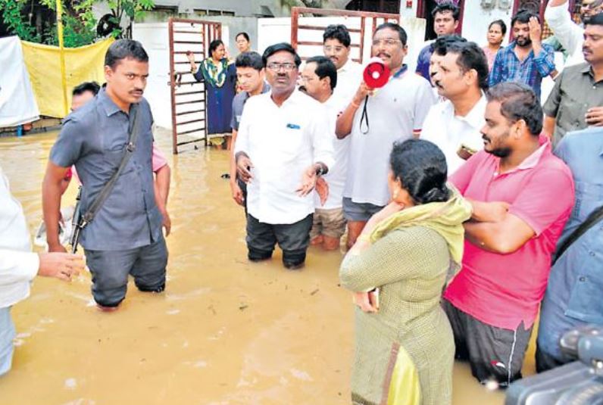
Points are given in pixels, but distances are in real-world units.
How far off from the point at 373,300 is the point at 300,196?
74.8 inches

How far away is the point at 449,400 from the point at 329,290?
1777mm

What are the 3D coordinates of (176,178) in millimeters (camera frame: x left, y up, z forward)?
(1691, 327, 7117)

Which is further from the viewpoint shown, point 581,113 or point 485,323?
point 581,113

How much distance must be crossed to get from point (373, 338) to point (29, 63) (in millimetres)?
10089

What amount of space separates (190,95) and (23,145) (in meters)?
3.01

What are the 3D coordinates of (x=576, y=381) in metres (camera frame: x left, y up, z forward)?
(-0.46, -0.30, 0.89)

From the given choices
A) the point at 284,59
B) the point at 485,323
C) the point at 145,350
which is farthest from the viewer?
the point at 284,59

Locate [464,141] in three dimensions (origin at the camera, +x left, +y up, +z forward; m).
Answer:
(-0.95, 0.35, 3.08)

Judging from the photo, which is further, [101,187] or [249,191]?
[249,191]

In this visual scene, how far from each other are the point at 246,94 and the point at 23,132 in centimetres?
643

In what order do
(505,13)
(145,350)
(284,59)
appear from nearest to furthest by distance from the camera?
(145,350) → (284,59) → (505,13)

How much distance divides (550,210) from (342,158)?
241 centimetres

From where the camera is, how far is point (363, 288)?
214 cm

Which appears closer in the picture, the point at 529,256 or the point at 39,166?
the point at 529,256

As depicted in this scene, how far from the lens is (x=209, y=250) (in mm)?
4758

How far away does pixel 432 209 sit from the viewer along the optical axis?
2.06 metres

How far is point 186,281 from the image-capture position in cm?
416

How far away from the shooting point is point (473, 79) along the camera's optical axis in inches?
117

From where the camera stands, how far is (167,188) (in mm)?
3840

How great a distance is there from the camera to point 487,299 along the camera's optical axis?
8.50ft

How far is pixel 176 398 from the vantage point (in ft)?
9.06

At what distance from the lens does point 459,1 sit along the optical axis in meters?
10.3
